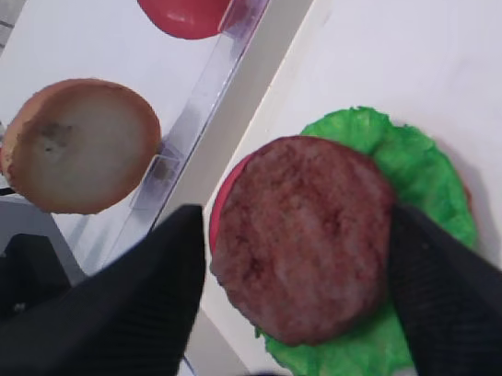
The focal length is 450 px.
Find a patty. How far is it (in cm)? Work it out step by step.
Position in the image: (299, 263)
Edges: (292, 345), (312, 137)
Apparent size = sqrt((312 - 292)^2 + (345 - 137)^2) = 209 px
True size: about 7.3 cm
Depth = focal length * true size / apparent size = 450 * 7.3 / 209 = 15.7 cm
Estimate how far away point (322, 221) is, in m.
0.153
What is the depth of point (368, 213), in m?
0.148
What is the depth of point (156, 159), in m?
0.328
